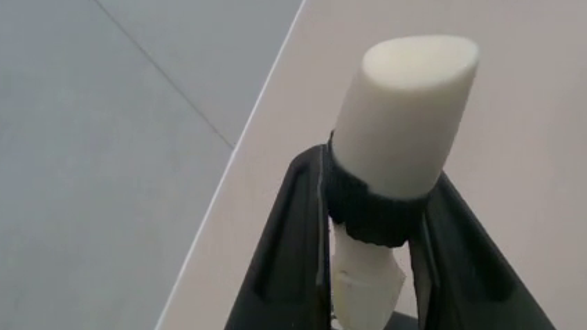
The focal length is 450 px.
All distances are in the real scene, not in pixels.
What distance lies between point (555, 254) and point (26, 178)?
50.5cm

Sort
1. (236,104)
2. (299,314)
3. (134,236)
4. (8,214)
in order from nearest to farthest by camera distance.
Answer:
(299,314) < (8,214) < (134,236) < (236,104)

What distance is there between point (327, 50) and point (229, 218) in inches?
13.37

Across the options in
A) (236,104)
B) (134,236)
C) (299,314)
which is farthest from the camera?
(236,104)

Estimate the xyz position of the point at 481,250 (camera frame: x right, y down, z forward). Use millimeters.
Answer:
(33, 15, 77)

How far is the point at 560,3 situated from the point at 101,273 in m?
0.68

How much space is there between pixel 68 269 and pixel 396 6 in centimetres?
62.8

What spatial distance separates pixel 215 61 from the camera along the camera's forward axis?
674 millimetres

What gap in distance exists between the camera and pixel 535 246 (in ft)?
1.38

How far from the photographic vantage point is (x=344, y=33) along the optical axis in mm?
791

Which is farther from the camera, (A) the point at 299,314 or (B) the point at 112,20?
(B) the point at 112,20

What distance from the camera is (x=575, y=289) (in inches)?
14.96

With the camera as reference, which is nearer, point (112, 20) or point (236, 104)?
point (112, 20)

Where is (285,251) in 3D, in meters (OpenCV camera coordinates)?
(-0.001, 0.016, 0.082)

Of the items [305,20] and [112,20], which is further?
[305,20]

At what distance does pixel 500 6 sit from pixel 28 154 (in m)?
0.63

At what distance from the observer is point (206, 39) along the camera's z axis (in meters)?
0.66

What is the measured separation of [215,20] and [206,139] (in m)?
0.17

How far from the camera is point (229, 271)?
58.0 centimetres

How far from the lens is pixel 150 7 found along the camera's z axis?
573 mm

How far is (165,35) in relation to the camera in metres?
0.59

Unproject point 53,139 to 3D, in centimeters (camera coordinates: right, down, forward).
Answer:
(-23.5, -2.5, 46.7)

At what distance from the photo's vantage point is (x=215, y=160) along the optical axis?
670mm
